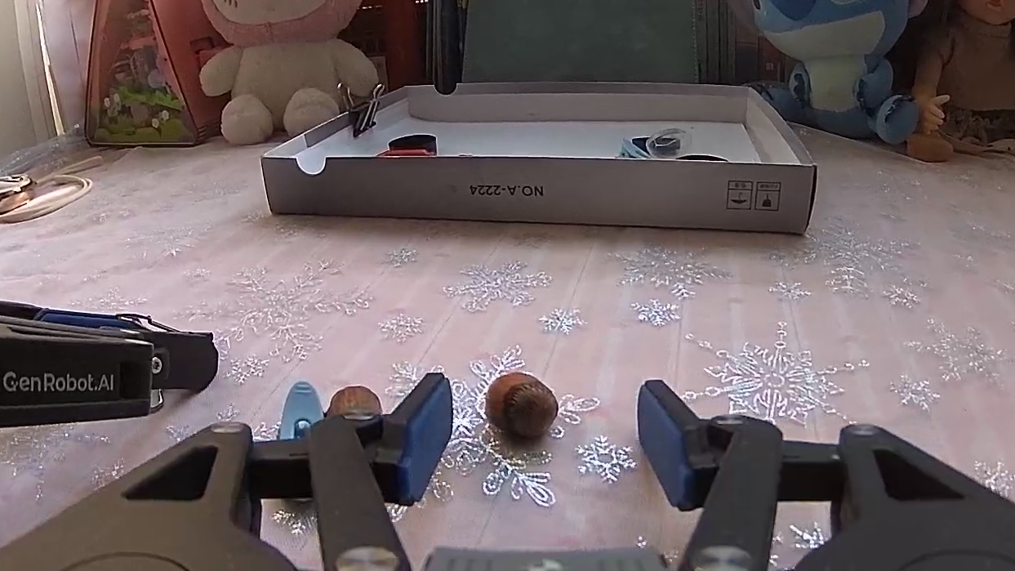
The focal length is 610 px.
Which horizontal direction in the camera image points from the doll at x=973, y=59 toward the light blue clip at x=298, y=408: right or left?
left
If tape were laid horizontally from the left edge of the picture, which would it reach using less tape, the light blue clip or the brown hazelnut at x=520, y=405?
the light blue clip
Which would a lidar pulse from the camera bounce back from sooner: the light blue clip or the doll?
the light blue clip
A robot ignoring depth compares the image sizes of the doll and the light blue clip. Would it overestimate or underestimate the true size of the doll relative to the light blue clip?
underestimate
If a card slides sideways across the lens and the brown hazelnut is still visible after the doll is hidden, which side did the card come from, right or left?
right
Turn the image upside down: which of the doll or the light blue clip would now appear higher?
the light blue clip
